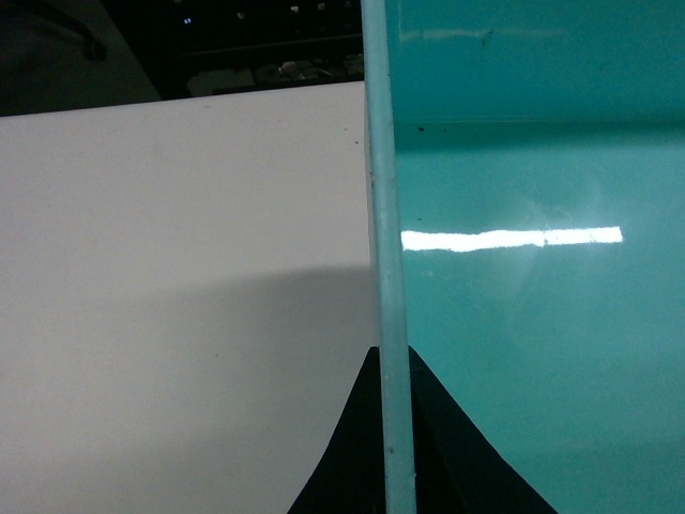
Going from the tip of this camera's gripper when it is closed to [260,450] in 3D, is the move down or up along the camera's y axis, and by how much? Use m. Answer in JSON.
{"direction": "down", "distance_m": 0.083}

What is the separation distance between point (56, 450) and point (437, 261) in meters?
0.247

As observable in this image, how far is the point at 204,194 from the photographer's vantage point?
1.018 feet

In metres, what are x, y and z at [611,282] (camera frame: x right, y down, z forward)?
(0.104, 0.006, 0.173)

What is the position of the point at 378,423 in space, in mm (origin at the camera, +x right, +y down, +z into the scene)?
(4, 27, 73)

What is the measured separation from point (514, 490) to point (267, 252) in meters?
0.247

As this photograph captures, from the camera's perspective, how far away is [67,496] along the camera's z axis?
0.794 ft

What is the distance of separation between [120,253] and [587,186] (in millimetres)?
282

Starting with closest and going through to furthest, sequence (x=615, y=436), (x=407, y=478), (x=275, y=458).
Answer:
(x=407, y=478) < (x=615, y=436) < (x=275, y=458)

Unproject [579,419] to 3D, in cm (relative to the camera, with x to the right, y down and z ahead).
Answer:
(8.5, 5.7, 16.0)

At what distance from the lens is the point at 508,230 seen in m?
0.169

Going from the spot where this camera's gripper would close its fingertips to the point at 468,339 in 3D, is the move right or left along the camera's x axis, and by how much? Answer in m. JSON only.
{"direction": "right", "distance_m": 0.034}

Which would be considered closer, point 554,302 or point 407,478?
point 407,478

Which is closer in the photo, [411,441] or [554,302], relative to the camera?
[411,441]

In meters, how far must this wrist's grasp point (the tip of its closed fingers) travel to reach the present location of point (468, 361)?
0.070

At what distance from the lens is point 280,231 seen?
0.298 metres

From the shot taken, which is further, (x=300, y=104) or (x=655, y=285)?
(x=300, y=104)

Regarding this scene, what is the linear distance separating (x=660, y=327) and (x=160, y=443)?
26.0 cm

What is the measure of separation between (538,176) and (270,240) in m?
0.179

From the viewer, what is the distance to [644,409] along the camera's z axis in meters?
0.164

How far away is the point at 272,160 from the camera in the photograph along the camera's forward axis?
1.051 ft

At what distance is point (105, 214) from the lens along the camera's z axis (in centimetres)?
30.6

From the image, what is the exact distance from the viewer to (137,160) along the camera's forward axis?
323 millimetres

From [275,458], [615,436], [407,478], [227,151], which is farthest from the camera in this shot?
[227,151]

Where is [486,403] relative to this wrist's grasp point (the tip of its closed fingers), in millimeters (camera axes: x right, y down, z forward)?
(40, 27, 57)

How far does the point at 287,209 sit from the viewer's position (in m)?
0.304

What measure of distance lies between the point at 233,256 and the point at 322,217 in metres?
0.066
